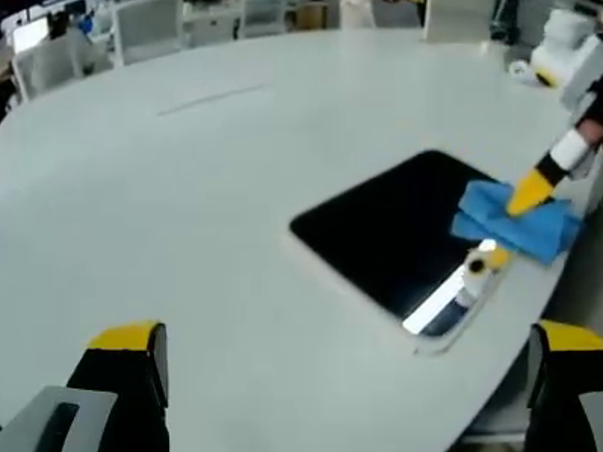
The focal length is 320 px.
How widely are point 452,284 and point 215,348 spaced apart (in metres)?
0.175

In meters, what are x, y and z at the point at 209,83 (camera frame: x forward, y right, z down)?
(0.625, -0.207, -0.298)

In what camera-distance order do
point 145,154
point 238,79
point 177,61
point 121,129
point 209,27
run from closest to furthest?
point 145,154 → point 121,129 → point 238,79 → point 177,61 → point 209,27

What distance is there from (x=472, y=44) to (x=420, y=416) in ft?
5.195

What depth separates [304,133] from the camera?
0.421 metres

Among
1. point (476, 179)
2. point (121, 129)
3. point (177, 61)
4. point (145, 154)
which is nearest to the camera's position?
point (476, 179)

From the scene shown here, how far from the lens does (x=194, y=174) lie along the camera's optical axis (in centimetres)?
35.2

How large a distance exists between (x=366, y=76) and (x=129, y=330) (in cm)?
68.8

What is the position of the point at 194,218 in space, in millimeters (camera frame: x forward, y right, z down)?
(294, -102, -5)

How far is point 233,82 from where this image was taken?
2.056 ft

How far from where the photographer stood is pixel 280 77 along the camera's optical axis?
0.637 metres

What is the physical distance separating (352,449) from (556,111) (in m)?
0.803

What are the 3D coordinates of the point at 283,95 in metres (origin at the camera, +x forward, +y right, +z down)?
(0.543, -0.036, -0.231)

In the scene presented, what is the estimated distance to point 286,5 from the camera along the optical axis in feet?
8.902

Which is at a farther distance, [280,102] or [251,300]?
[280,102]

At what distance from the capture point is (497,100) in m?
0.561

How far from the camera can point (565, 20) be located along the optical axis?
6.23 inches

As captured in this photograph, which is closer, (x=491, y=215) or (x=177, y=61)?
(x=491, y=215)

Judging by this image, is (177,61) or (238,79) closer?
(238,79)

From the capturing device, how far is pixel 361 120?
1.502ft

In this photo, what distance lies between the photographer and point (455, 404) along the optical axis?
0.516 feet

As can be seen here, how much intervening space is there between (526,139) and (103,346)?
0.569 meters

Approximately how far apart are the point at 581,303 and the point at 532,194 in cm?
11.4
